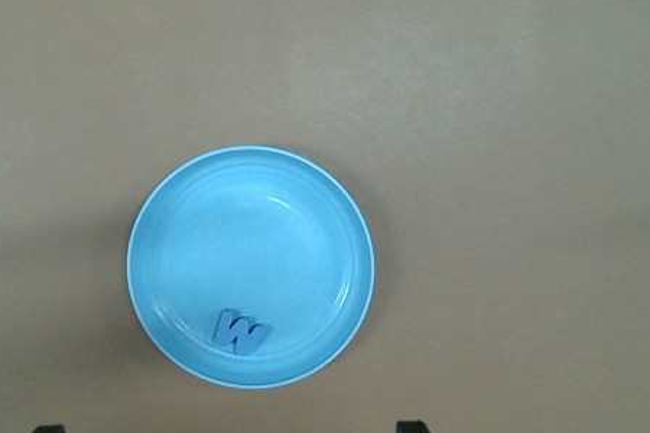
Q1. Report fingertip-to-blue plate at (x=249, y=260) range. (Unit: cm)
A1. 30.3

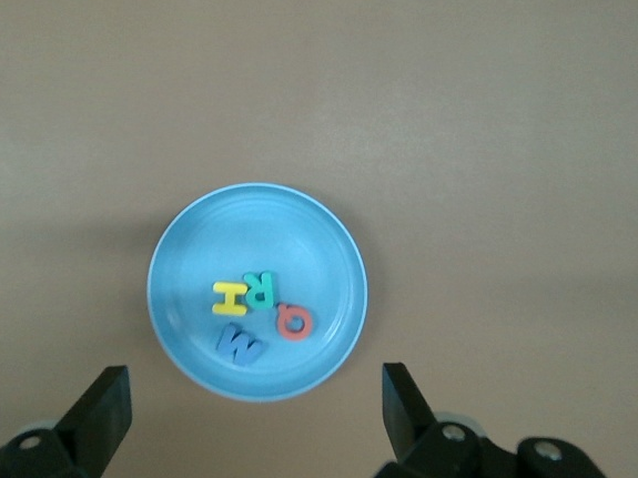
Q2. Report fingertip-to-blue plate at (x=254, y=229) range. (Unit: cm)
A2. 24.1

